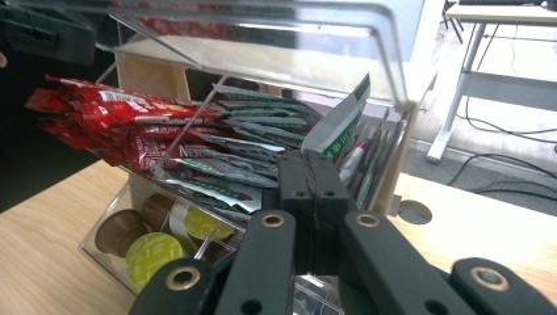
Q1. the surface at [367, 189] vs the surface at [503, 248], which is further away
A1. the surface at [503, 248]

Q2. What's the camera's distance to the surface at [434, 156]?
A2. 5.1ft

Q3. Can you tell how far the surface at [290, 121] is from the camera?
A3. 0.6ft

Q4. What's the z-distance of the surface at [484, 188] from the camera?
A4. 4.6ft

Q5. distance camera the surface at [440, 91]
A5. 7.5ft

Q6. Depth reading at the surface at [438, 172]?
A6. 5.0ft

